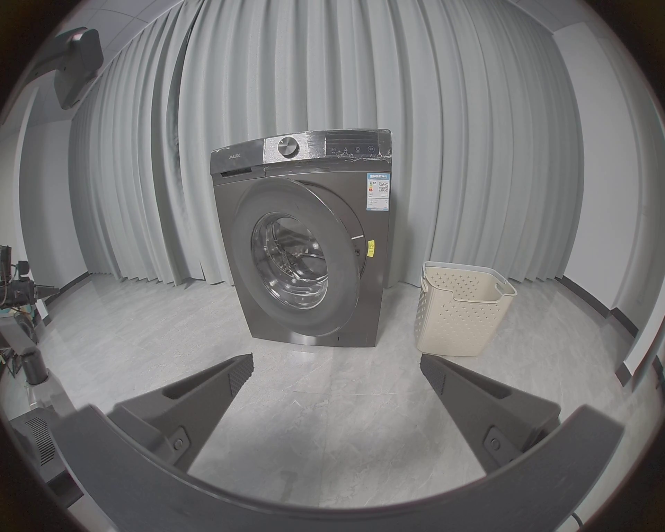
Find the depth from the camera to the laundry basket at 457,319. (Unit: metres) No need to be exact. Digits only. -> 0.60
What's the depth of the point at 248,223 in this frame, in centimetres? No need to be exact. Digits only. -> 53
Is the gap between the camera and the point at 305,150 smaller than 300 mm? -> no
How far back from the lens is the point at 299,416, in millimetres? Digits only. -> 498
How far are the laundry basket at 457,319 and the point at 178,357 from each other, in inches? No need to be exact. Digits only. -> 51
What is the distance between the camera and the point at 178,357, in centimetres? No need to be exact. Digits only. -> 67
